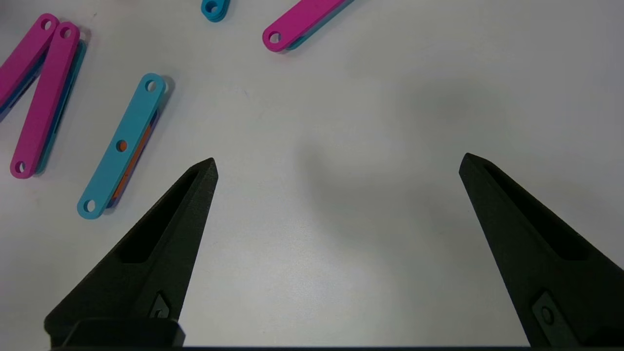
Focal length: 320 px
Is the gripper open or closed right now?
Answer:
The gripper is open, with a wide gap between its two fingers.
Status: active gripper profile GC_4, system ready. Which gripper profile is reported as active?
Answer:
The active gripper profile is GC_4.
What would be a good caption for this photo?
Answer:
Colorful flat bars with holes at their ends lie on a pale surface beyond a black gripper.
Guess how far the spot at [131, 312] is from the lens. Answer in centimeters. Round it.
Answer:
7
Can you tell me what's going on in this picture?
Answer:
Two black gripper fingers reach over a mostly bare, pale surface, with several pink and blue bars scattered toward the top and left.
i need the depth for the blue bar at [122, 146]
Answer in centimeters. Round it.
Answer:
24
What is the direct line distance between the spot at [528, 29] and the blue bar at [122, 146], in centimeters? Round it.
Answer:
30
